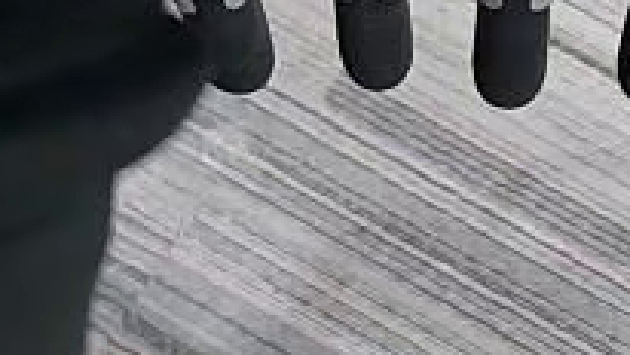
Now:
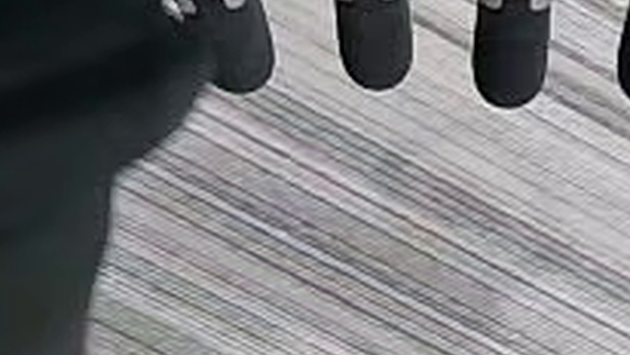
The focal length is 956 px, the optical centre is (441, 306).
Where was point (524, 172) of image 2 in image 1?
out of view
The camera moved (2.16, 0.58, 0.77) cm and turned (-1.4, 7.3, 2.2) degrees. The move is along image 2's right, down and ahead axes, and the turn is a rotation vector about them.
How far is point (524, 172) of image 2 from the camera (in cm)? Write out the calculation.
Same point in image 1: out of view, so can't triangulate
Estimated depth: about 62.9 cm
